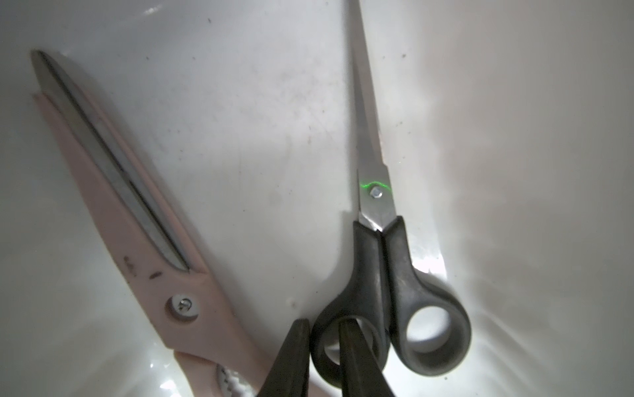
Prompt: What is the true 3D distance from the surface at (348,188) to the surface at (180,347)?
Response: 8.3 cm

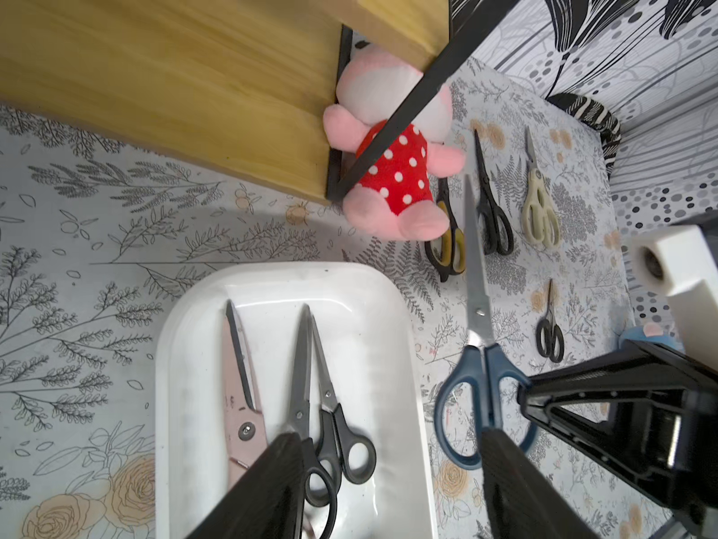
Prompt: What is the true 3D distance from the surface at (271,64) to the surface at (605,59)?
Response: 56.6 cm

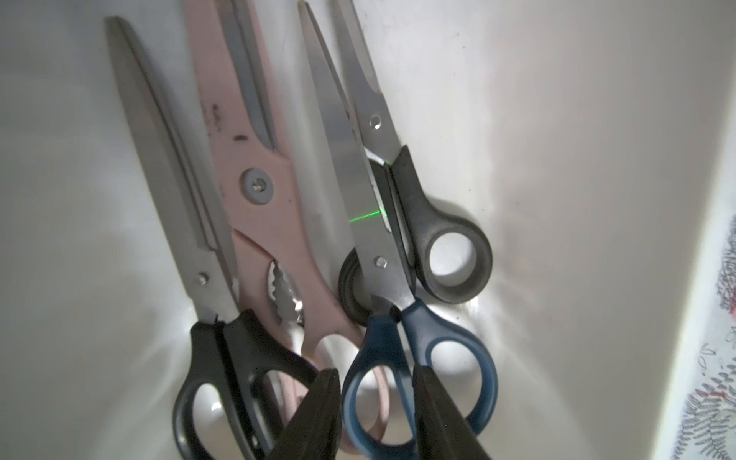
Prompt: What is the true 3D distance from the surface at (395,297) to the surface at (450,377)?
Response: 6.4 cm

